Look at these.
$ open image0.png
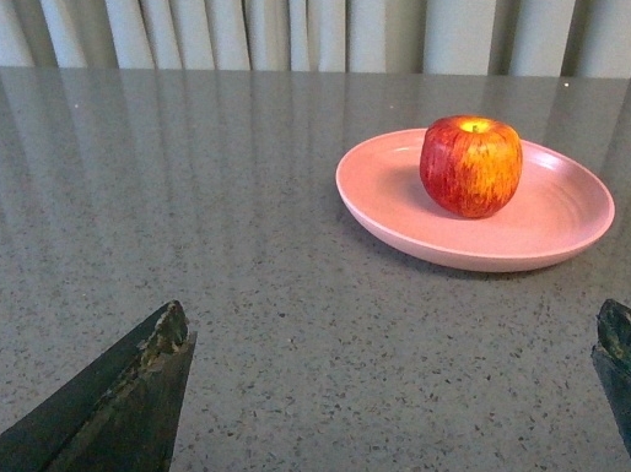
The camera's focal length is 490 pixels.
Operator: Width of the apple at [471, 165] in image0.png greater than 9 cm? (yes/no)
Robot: no
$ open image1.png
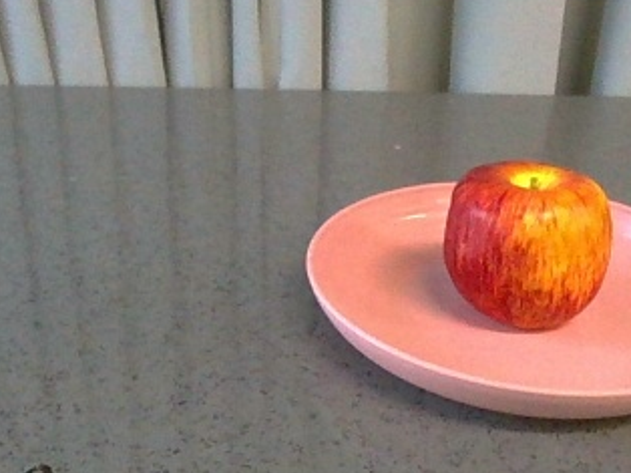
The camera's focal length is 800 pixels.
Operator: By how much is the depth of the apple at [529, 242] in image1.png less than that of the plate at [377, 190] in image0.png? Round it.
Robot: 6 cm
